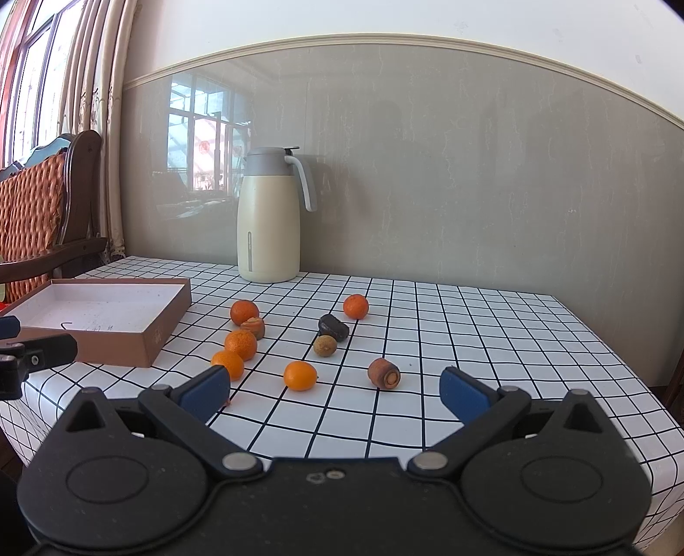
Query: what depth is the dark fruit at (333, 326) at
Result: I'd say 41.6 cm.
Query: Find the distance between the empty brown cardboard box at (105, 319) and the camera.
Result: The empty brown cardboard box at (105, 319) sits about 42.5 cm away.
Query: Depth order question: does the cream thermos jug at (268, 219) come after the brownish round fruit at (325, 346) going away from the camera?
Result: yep
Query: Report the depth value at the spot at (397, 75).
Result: The camera is 61.4 cm from the spot at (397, 75).
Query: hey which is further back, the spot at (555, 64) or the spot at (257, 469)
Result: That would be the spot at (555, 64).
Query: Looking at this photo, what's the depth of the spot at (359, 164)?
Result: 68.5 cm, roughly.
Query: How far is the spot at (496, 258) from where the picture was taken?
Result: I'd estimate 67.7 cm.
